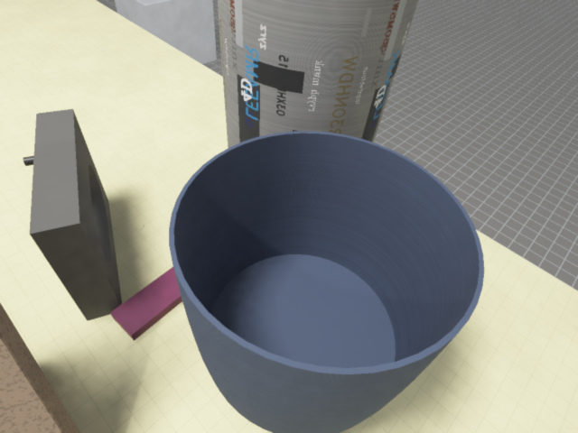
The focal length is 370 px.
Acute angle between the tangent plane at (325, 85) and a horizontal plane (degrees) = 89 deg
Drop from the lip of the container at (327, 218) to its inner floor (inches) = 4.2 inches
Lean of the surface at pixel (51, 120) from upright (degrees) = 90 deg
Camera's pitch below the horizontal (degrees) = 47 deg
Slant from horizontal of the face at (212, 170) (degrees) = 90 deg
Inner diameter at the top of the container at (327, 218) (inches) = 5.2 inches
